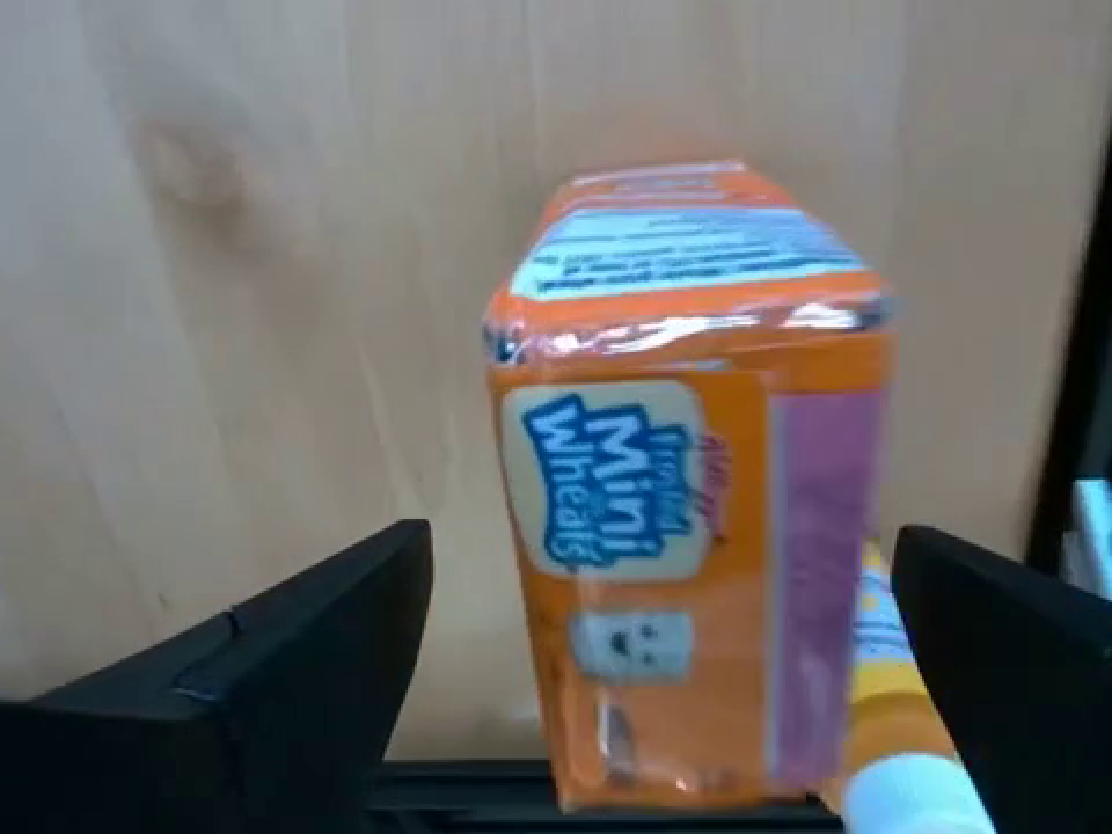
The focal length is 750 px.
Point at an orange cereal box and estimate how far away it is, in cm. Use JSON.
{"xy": [689, 346], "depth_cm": 7.1}
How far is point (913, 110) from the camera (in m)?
0.17
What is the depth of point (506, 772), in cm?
26.6
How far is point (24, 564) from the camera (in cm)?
24.2
